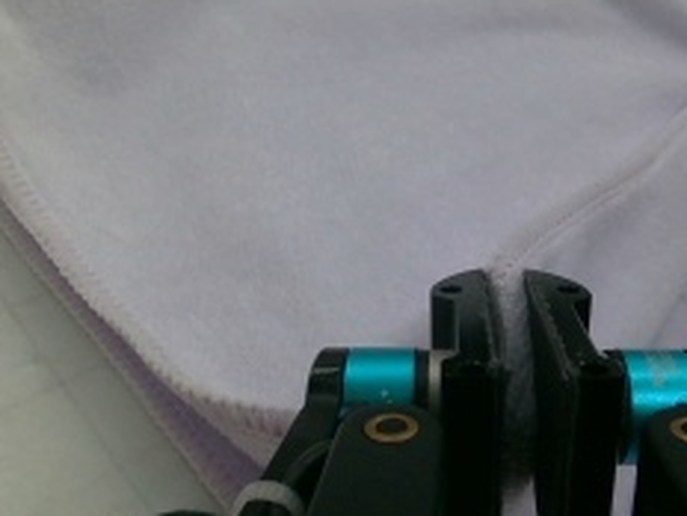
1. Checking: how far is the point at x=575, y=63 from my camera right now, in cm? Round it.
26
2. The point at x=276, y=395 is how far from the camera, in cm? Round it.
12
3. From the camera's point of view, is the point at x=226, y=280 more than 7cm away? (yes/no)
yes
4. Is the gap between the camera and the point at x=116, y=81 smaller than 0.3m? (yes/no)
yes
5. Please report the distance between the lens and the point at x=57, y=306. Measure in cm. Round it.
15
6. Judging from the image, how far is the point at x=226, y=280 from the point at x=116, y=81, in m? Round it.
0.08
